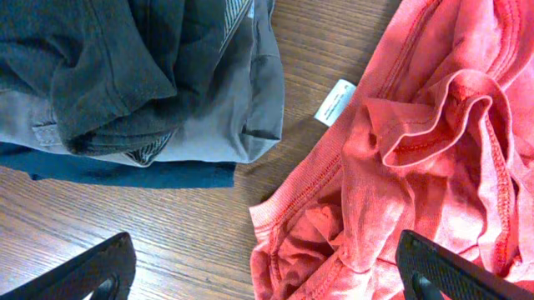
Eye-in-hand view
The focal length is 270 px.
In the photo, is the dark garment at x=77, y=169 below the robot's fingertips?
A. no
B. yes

A. no

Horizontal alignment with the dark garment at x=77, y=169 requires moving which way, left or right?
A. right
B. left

B. left

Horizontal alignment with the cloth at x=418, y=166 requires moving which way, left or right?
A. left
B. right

B. right

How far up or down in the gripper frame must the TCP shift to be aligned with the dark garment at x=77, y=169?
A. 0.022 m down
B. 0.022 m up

A. 0.022 m down

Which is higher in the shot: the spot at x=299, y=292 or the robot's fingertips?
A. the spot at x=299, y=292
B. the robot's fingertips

B. the robot's fingertips

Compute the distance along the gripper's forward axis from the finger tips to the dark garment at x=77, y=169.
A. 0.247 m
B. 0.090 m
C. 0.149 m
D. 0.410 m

B. 0.090 m

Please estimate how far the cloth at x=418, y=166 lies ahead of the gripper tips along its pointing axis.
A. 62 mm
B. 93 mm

A. 62 mm

